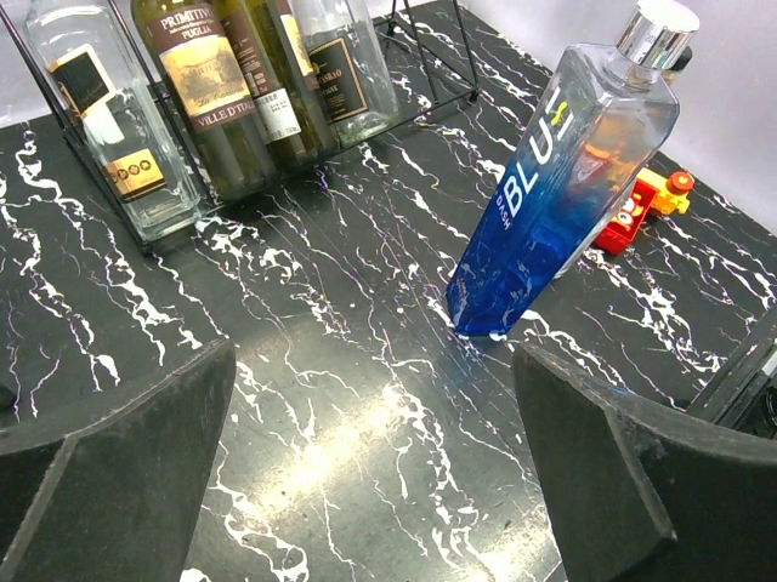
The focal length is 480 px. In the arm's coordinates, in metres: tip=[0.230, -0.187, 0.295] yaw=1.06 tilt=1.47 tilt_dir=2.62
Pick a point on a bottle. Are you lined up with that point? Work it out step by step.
Bottle: at (608, 109)
Spot straight below the gripper: (320, 509)
Gap right in the picture ≈ 0.128 m
Gap up in the picture ≈ 0.161 m
Picture right, in the arm's axes = (cos(yaw), sin(yaw)) = (cos(1.06), sin(1.06)) = (0.489, 0.872)
Picture up, in the arm's axes = (-sin(yaw), cos(yaw)) = (-0.872, 0.489)
Move = gap right × picture right + gap up × picture up = 0.128 × (0.489, 0.872) + 0.161 × (-0.872, 0.489) = (-0.078, 0.190) m
New position = tip + move = (0.230, -0.187) + (-0.078, 0.190) = (0.152, 0.003) m
Distance to move = √((-0.078)² + 0.190²) = 0.205 m
Lined up (within 0.02 m)? 0.205 ≥ 0.02, so no
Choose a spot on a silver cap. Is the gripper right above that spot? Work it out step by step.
Silver cap: at (662, 27)
Spot straight below the gripper: (320, 509)
Gap right in the picture ≈ 0.137 m
Gap up in the picture ≈ 0.174 m
Picture right, in the arm's axes = (cos(yaw), sin(yaw)) = (cos(1.06), sin(1.06)) = (0.489, 0.872)
Picture up, in the arm's axes = (-sin(yaw), cos(yaw)) = (-0.872, 0.489)
Move = gap right × picture right + gap up × picture up = 0.137 × (0.489, 0.872) + 0.174 × (-0.872, 0.489) = (-0.085, 0.205) m
New position = tip + move = (0.230, -0.187) + (-0.085, 0.205) = (0.145, 0.018) m
Distance to move = √((-0.085)² + 0.205²) = 0.222 m
Lined up (within 0.02 m)? 0.222 ≥ 0.02, so no
